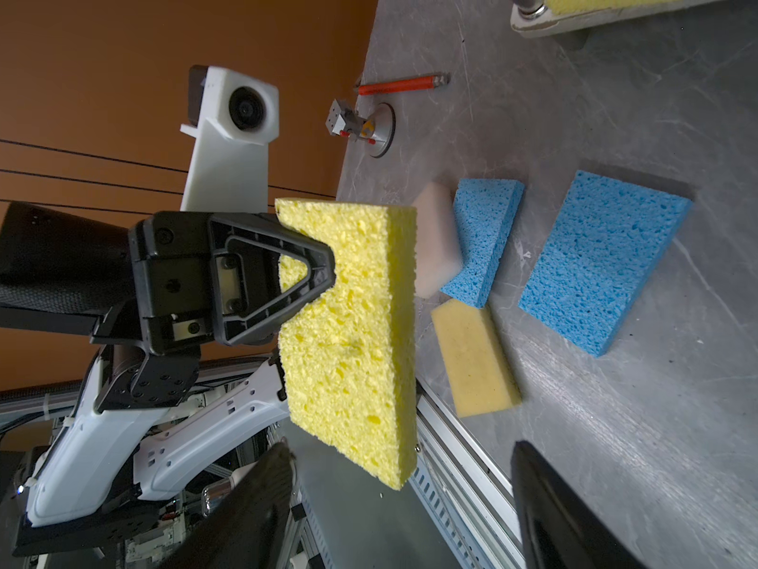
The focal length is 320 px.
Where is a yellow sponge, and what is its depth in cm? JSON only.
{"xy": [346, 342], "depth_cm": 13.6}
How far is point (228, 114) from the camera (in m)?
0.17
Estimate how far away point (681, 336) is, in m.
0.22
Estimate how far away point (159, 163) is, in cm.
49.3
